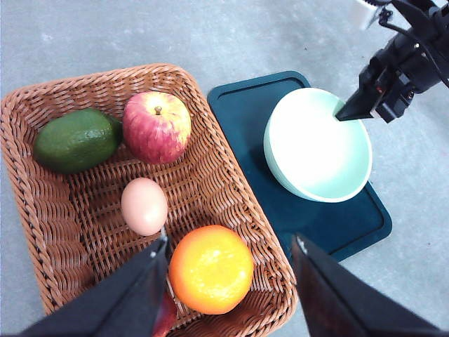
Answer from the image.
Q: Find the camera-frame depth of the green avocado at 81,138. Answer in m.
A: I'd say 0.304 m.
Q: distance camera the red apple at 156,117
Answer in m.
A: About 0.313 m from the camera.
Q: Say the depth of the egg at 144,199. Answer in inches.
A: Roughly 12.1 in.
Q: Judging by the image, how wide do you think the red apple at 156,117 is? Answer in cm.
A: 6.7 cm or so.
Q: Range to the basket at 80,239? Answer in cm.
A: Approximately 31.6 cm.
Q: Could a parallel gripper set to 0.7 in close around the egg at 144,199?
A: no
